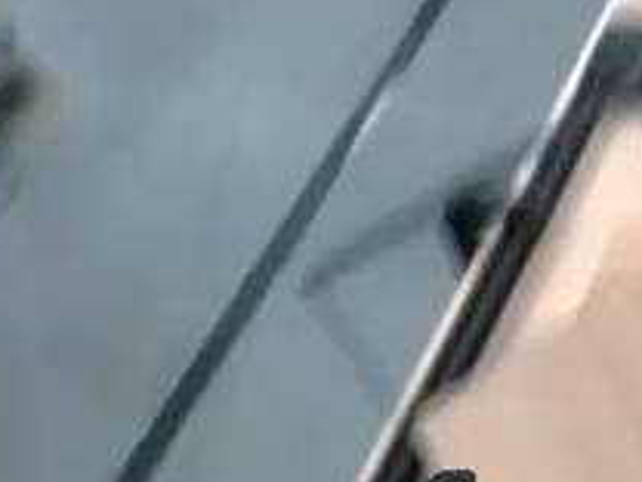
The range from the camera to the surface at <131, 149> is 2.68 metres.
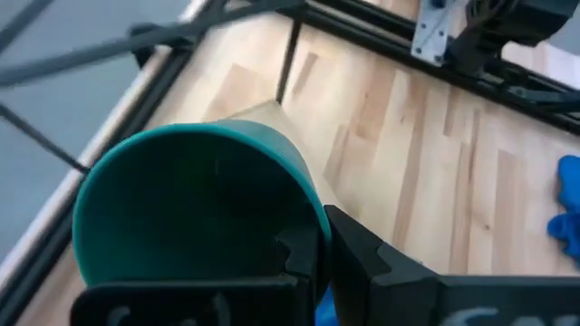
The range from the camera to the surface at <565, 242> is 0.38 metres.
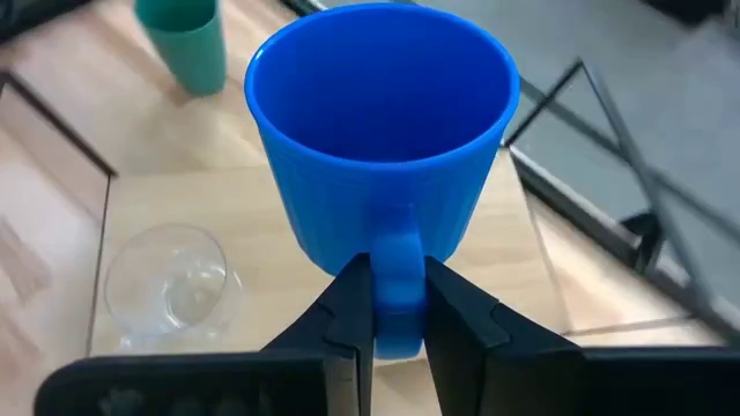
The range from the camera to the surface at <280, 68> is 0.14 metres.
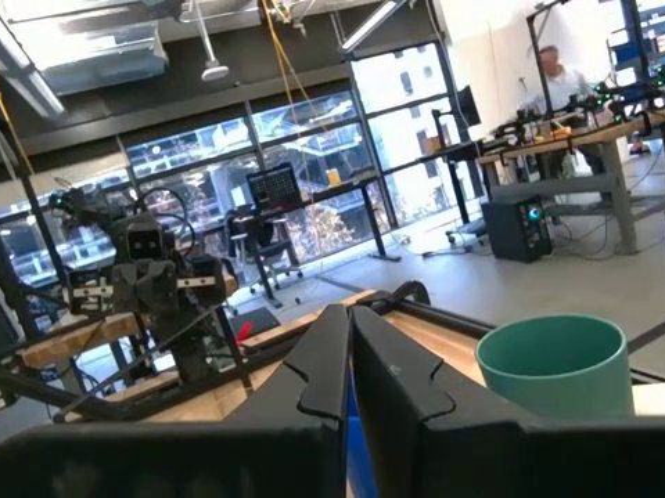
The range from the camera to the surface at <661, 282> is 2.56 metres.
